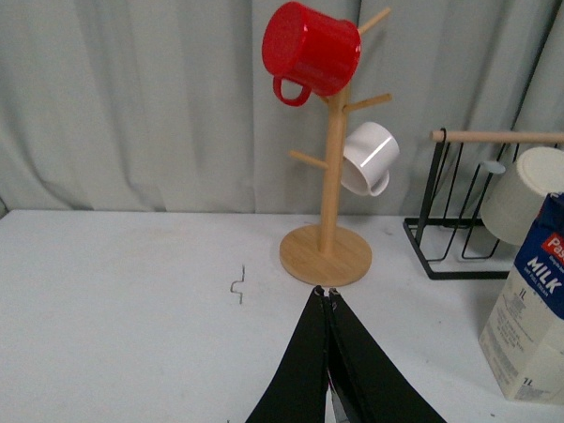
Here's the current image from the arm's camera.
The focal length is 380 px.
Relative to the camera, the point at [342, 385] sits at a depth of 0.076 meters.
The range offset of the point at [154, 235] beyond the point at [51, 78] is 0.091 meters.
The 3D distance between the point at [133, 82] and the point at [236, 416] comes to 0.403 meters.
